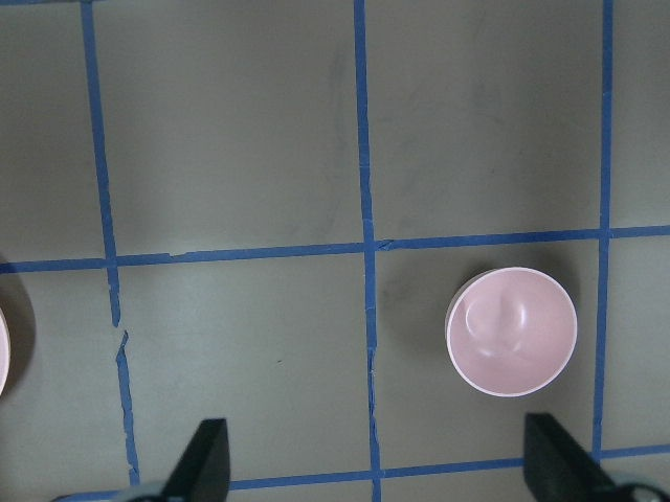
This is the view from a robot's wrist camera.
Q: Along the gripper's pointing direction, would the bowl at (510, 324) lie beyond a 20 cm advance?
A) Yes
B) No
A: A
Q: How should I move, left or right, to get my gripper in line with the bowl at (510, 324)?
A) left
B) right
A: B
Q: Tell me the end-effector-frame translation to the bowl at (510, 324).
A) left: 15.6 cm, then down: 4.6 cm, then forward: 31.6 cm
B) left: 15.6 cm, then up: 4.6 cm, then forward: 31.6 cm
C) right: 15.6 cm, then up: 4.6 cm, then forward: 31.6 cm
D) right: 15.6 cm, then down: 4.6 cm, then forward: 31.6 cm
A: D
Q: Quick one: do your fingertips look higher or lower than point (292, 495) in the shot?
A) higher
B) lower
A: A
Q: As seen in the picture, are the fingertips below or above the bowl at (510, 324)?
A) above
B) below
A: B
